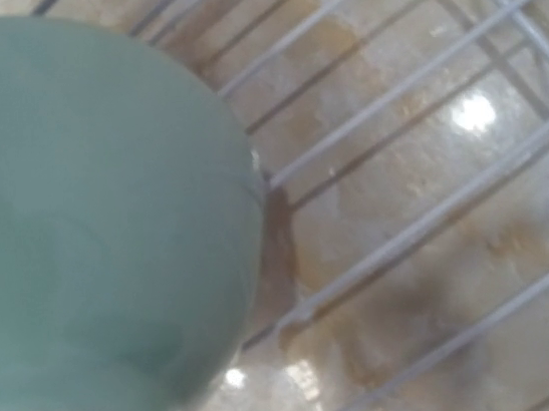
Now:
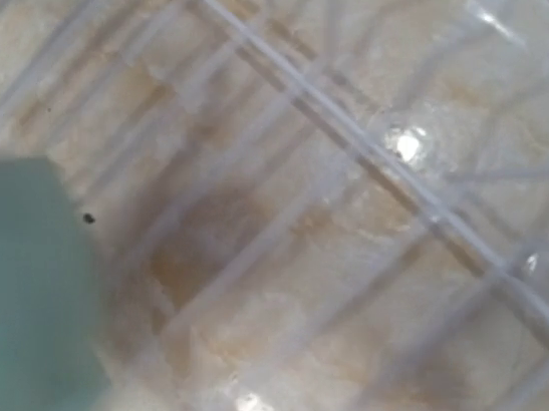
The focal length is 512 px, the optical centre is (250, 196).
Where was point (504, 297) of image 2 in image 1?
out of view
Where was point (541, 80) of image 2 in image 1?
out of view
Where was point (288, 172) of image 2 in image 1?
[493, 164]
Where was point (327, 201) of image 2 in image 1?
[538, 212]
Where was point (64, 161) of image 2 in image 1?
hidden
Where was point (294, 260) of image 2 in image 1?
[482, 278]
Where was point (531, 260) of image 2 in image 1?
out of view
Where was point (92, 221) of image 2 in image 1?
hidden
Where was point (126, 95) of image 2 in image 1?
[281, 20]
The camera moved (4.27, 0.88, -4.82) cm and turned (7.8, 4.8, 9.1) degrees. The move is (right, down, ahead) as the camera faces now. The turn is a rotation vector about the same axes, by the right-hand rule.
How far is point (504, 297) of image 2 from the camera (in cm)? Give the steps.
Match in image 1: out of view, so can't triangulate
Estimated depth ≈ 16.4 cm
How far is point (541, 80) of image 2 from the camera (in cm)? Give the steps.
Match in image 1: out of view, so can't triangulate
Estimated depth ≈ 16.9 cm
